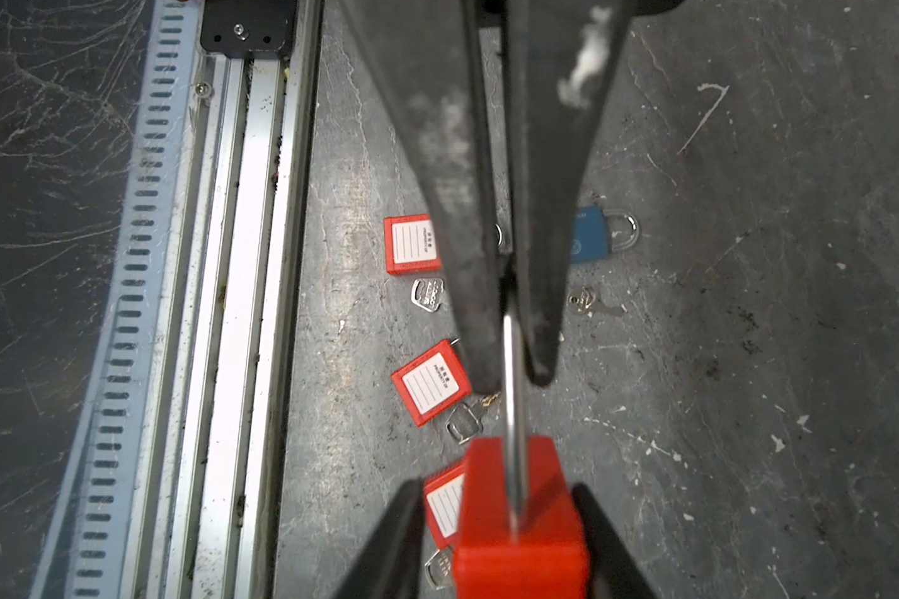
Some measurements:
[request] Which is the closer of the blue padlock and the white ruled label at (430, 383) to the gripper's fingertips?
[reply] The white ruled label
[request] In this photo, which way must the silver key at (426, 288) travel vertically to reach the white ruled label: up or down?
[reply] Down
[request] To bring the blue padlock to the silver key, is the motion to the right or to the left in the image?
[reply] Left
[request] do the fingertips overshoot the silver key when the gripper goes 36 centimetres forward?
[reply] Yes
